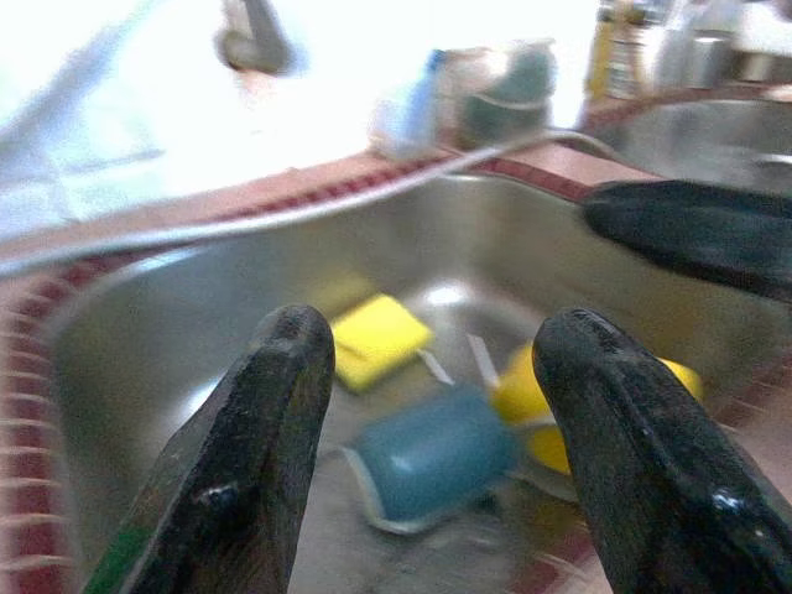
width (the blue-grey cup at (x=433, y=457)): 0.07 metres
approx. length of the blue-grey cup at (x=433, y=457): 0.10 metres
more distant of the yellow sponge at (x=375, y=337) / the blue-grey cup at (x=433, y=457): the yellow sponge
